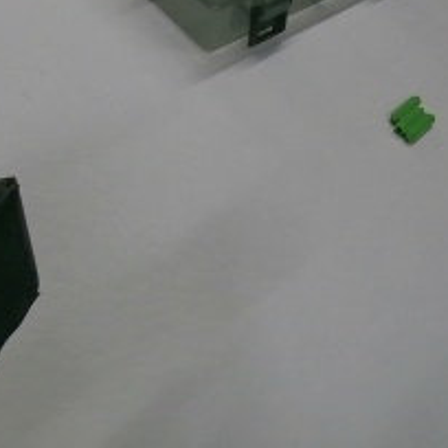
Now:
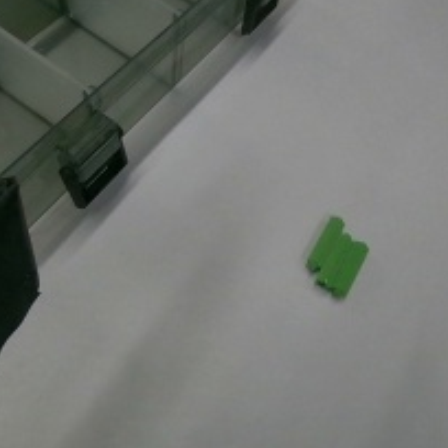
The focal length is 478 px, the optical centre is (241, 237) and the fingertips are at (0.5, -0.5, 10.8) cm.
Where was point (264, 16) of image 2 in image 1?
out of view
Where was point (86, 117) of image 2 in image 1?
out of view
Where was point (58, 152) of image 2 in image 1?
out of view
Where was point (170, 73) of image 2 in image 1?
out of view
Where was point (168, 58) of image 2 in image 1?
out of view
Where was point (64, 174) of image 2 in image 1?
[254, 11]
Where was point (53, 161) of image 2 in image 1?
[250, 1]
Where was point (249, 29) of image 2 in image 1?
out of view
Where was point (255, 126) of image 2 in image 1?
[370, 37]
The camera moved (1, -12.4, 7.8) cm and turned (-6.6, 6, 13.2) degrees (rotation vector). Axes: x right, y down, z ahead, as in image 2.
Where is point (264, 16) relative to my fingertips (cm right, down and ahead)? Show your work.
In image 1: out of view, so can't triangulate
Depth ≈ 23.2 cm
Right of the camera = (x − centre x) × depth ÷ focal length = (264 − 241) × 23.2 ÷ 478 = 1.1 cm
Down from the camera = (y − centre y) × depth ÷ focal length = (16 − 237) × 23.2 ÷ 478 = -10.7 cm
Offset = (right, down, depth) − fingertips = (1.1, -10.7, 23.2) − (0.5, -0.5, 10.8) = (0.6, -10.2, 12.4) cm
If I closed now, would that point be between the fingertips? no
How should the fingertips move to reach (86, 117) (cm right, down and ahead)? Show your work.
In image 1: out of view, so can't triangulate
Depth ≈ 15.9 cm
Right of the camera = (x − centre x) × depth ÷ focal length = (86 − 241) × 15.9 ÷ 478 = -5.2 cm
Down from the camera = (y − centre y) × depth ÷ focal length = (117 − 237) × 15.9 ÷ 478 = -4.0 cm
Offset = (right, down, depth) − fingertips = (-5.2, -4.0, 15.9) − (0.5, -0.5, 10.8) = (-5.7, -3.5, 5.1) cm
If I closed now, would that point be between the fingertips? no
